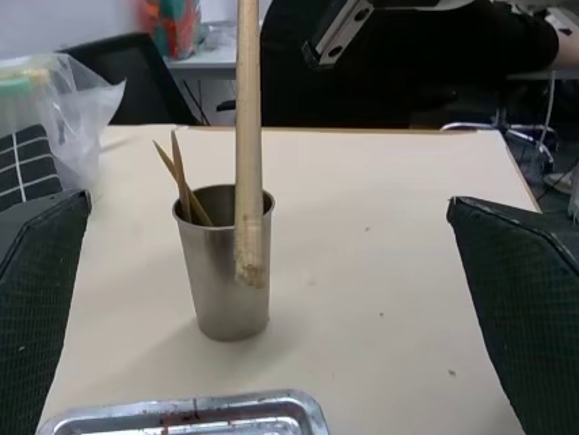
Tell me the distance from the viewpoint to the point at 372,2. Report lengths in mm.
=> Looks like 188 millimeters.
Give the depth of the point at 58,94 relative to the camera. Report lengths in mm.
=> About 530 millimeters from the camera.
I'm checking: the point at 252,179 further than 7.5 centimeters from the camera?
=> Yes.
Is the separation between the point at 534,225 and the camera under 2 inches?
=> No.
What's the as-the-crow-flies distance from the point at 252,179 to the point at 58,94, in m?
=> 0.492 meters
